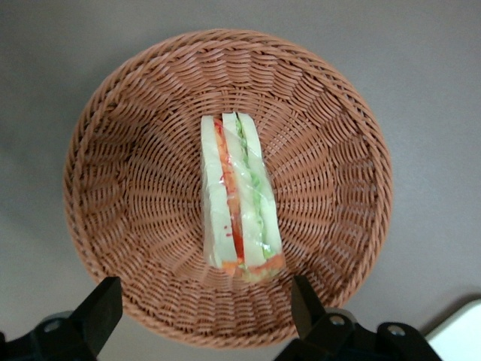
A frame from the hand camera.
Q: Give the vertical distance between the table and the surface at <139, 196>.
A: 15 mm
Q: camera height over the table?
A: 301 mm
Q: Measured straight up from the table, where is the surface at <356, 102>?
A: 51 mm
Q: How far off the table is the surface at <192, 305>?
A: 33 mm
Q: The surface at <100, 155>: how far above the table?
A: 40 mm
